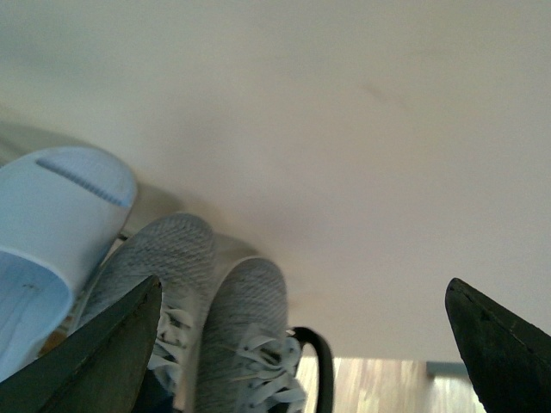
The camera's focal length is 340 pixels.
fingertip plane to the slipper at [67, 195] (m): 0.133
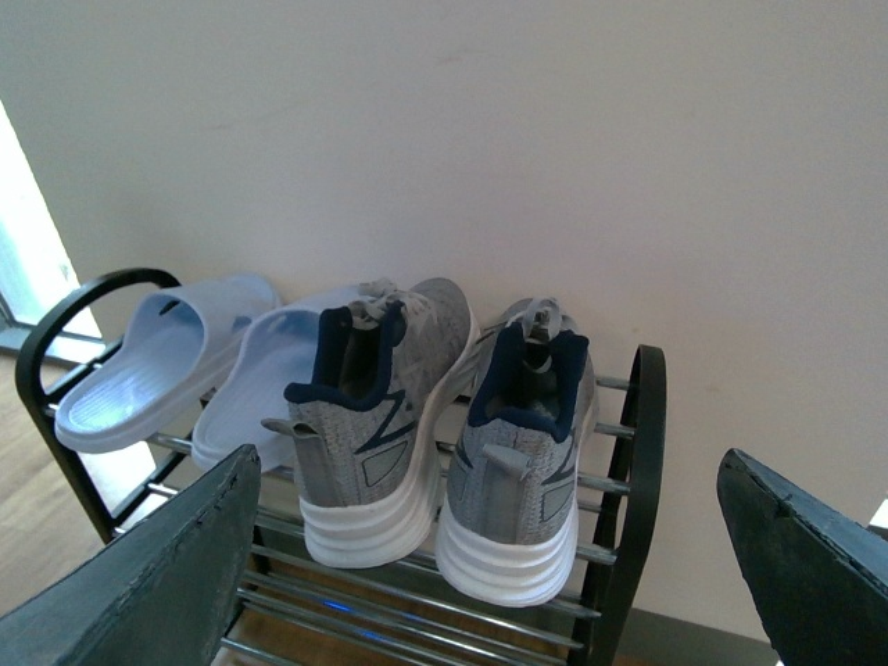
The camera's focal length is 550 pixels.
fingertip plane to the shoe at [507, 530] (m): 0.119
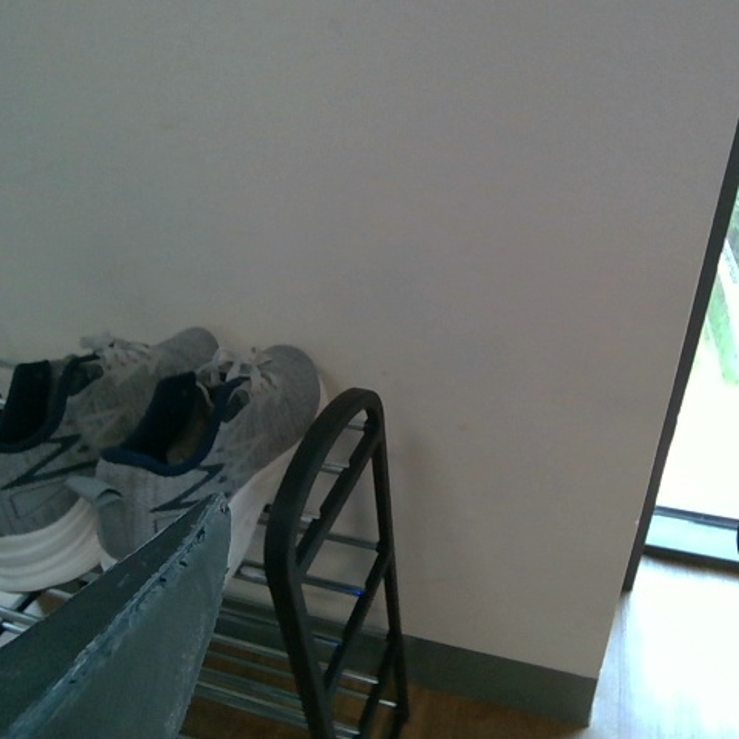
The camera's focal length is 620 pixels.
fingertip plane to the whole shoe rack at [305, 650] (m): 0.173
